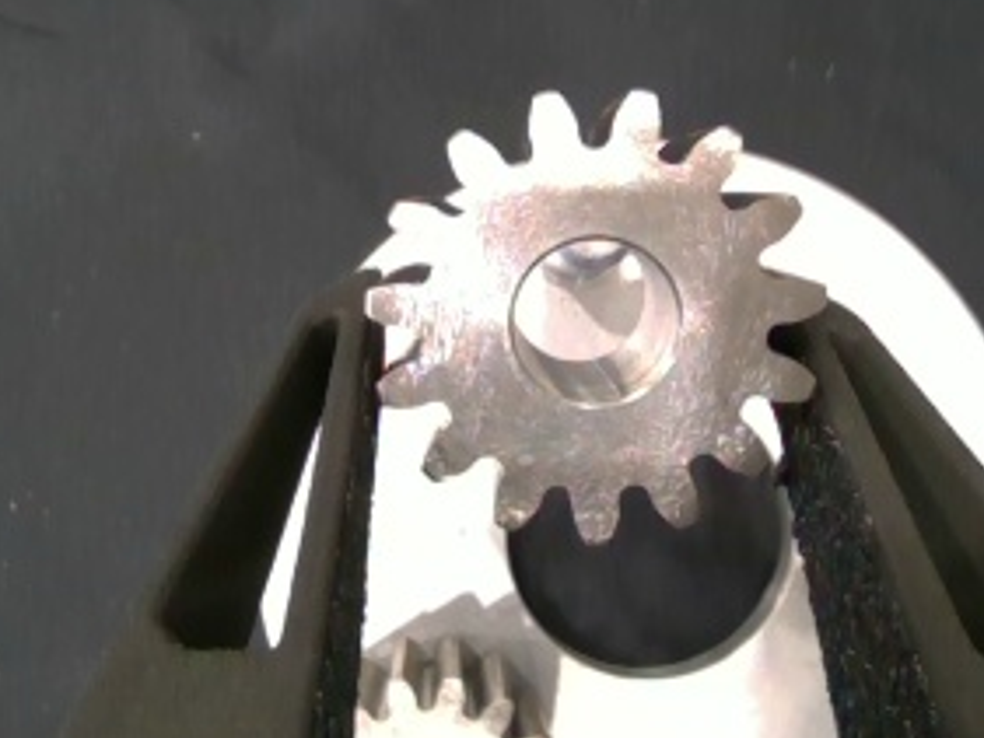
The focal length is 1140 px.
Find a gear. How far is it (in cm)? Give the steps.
Position in the image: (569, 365)
Edge pixels: (563, 99), (628, 489)
Size in the image = sqrt((628 - 563)^2 + (489 - 99)^2) = 395 px
Real size ≈ 3.7 cm
Distance = focal length * real size / size in the image = 1140 * 3.7 / 395 = 10.7 cm
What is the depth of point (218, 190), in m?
0.20
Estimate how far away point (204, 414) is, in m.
0.20
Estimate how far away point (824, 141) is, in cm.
21.0
